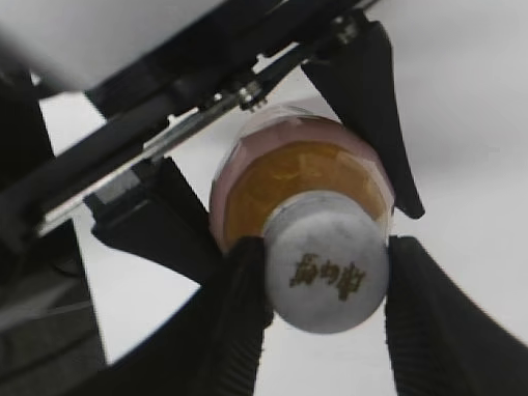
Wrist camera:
The fingertips will meet the cap near (325, 274) after a gripper-frame move of 0.0 in to the left, 0.2 in up and 0.2 in back.
